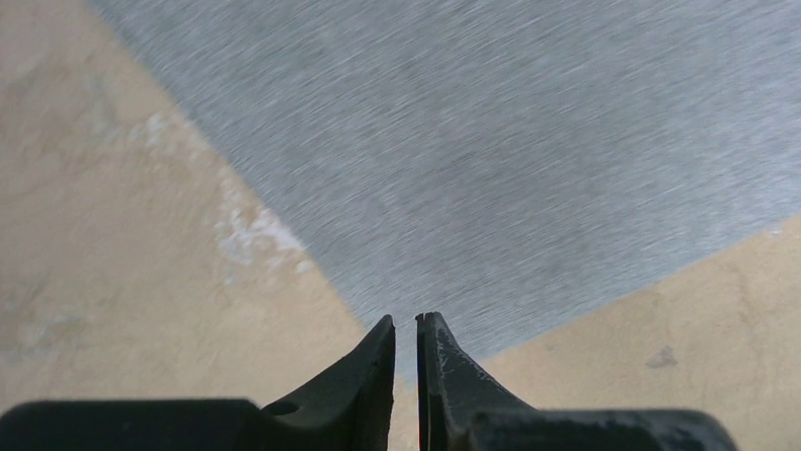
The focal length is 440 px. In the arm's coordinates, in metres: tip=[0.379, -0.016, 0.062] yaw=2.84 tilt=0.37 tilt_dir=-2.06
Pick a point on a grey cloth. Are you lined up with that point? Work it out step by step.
Grey cloth: at (508, 152)
Going straight down, the gripper lands at: (409, 255)
Error right in the picture: about 0.040 m
Error up in the picture: about 0.045 m
Picture right, in the arm's axes = (cos(yaw), sin(yaw)) = (cos(2.84), sin(2.84)) = (-0.955, 0.297)
Picture up, in the arm's axes = (-sin(yaw), cos(yaw)) = (-0.297, -0.955)
Move = error right * picture right + error up * picture up = 0.040 * (-0.955, 0.297) + 0.045 * (-0.297, -0.955) = (-0.052, -0.031) m
New position = tip + move = (0.379, -0.016) + (-0.052, -0.031) = (0.327, -0.047) m
Distance to move = sqrt((-0.052)^2 + (-0.031)^2) = 0.061 m
Lined up (within 0.02 m)? 0.061 >= 0.02, so no
